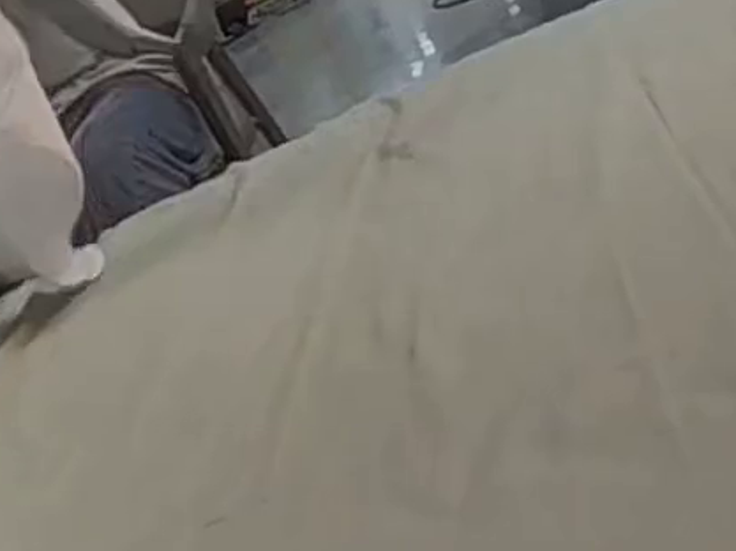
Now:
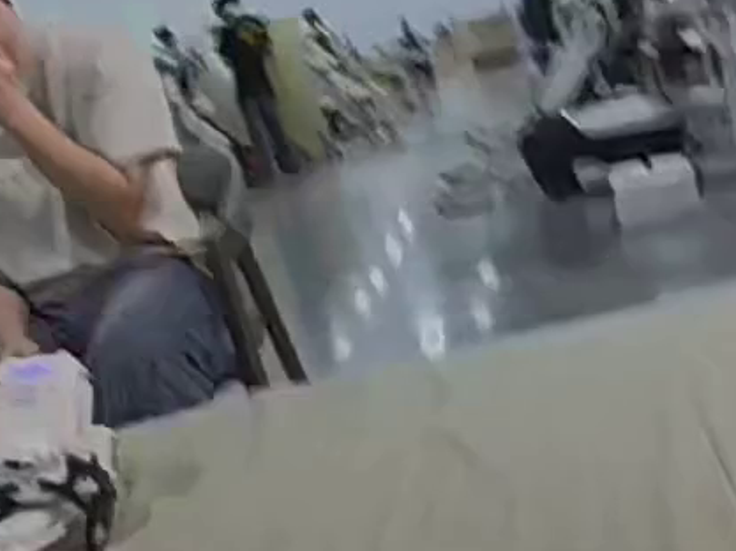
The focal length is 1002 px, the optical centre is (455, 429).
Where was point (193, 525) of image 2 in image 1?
[169, 274]
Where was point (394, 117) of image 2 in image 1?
out of view
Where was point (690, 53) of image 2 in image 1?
out of view
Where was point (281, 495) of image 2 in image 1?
[246, 234]
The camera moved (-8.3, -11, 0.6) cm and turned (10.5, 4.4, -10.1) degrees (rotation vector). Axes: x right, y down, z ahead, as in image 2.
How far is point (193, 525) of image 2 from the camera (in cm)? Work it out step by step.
Match in image 1: (169, 274)
Lens distortion: too large to triangulate
Depth by eye ≈ 88.5 cm
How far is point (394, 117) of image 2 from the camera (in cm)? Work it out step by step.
Match in image 1: out of view, so can't triangulate
Depth by eye ≈ 637.0 cm
